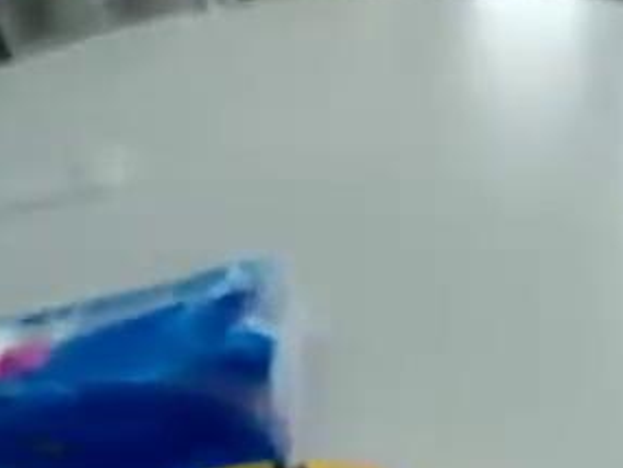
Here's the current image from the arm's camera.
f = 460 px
The blue packet seen at (108,425) sits 0.119 m from the camera.
The spot at (165,259) and the spot at (66,438) differ in depth, and the closer of them is the spot at (66,438).
Seen from the camera, the spot at (206,256) lies at a depth of 0.230 m.
The distance from the spot at (394,20) to the blue packet seen at (108,425) is 0.580 m.
The spot at (388,215) appears at a camera distance of 0.244 m.
The vector from the spot at (165,259) to the spot at (206,256) has a length of 0.023 m.
Of the spot at (403,193) and the spot at (108,464), the one in front from the camera's view is the spot at (108,464).
The straight-line distance between the spot at (108,464) and the spot at (403,193) is 0.201 m.
